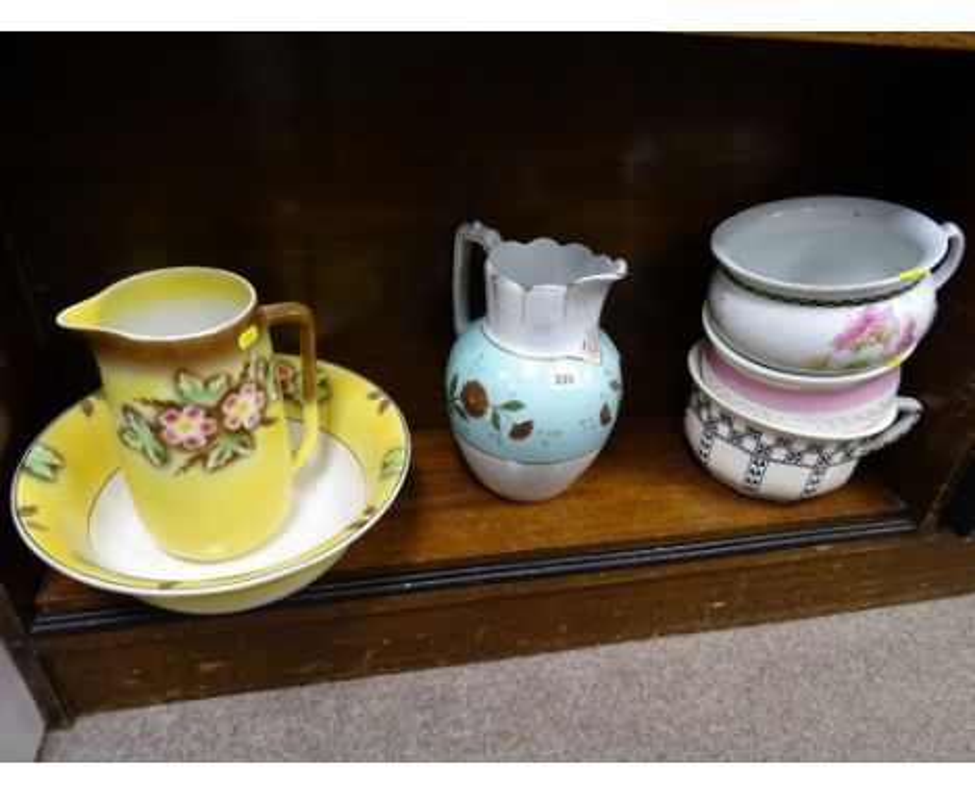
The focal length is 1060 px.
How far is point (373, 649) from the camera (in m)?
1.19
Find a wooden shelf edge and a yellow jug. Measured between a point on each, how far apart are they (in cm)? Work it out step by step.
Wooden shelf edge: at (488, 574), depth: about 116.6 cm
Yellow jug: at (198, 405), depth: about 96.3 cm
Gap across the image: about 32.4 cm
Depth gap = 116.6 - 96.3 = 20.3 cm
Distance = sqrt(gap across the image^2 + depth gap^2) = sqrt(32.4^2 + 20.3^2) = 38.2 cm
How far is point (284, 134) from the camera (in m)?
1.08
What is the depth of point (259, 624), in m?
1.12
